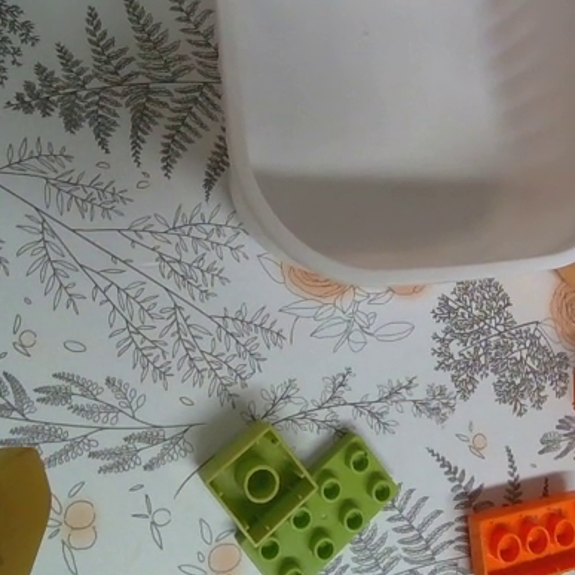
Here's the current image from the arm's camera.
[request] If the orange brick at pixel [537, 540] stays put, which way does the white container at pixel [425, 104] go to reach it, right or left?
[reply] right
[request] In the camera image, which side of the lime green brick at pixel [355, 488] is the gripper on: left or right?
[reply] left
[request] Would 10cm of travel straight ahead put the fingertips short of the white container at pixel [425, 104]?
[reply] yep
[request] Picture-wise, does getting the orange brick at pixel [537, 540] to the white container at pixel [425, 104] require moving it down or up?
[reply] up
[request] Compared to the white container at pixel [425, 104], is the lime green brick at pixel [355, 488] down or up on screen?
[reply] down
